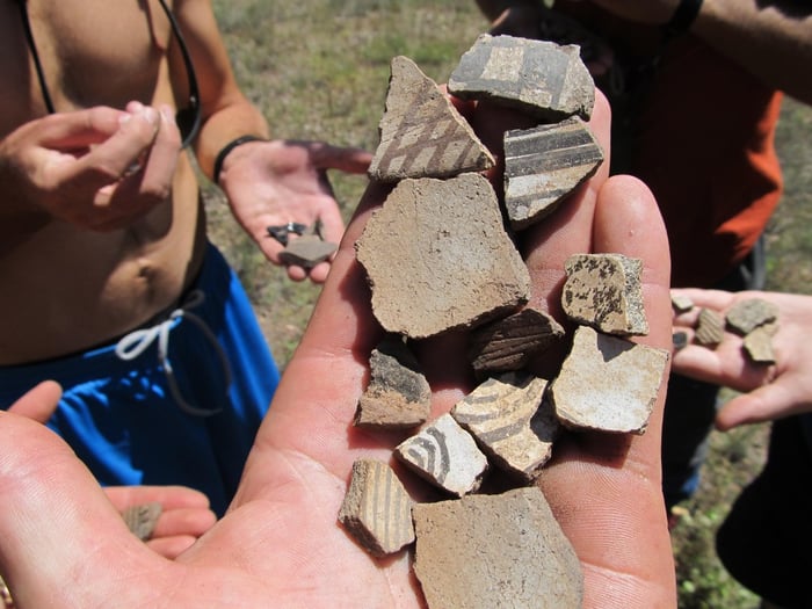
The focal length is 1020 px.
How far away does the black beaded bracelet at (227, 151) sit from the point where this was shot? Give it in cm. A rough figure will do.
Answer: The depth is 93 cm.
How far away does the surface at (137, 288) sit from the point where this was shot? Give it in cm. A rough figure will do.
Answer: The depth is 82 cm.
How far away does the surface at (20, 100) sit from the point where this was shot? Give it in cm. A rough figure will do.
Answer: The depth is 74 cm.
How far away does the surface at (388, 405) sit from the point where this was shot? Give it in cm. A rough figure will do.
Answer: The depth is 68 cm.
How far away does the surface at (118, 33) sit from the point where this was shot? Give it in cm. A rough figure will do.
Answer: The depth is 78 cm.
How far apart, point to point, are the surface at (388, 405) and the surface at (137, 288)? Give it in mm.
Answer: Roughly 261 mm.
